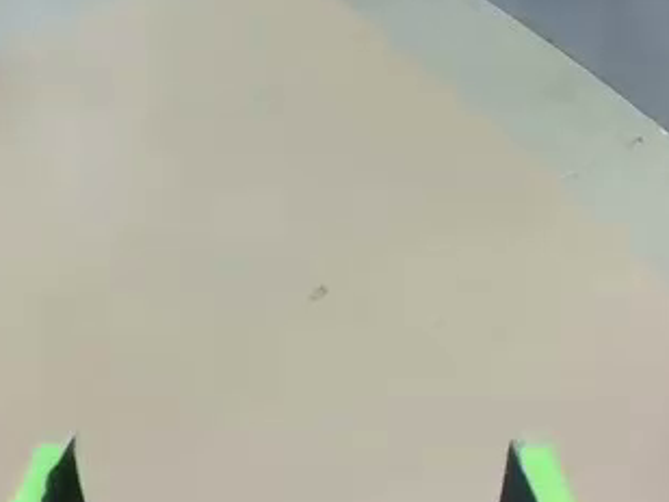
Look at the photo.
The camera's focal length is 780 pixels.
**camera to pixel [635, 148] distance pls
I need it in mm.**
1944

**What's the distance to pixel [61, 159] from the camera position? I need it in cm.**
75.0

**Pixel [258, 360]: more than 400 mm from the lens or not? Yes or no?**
Yes

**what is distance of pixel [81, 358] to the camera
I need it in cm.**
58.8

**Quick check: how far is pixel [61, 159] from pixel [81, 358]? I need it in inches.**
10.0

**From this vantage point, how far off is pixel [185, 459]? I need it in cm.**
52.5

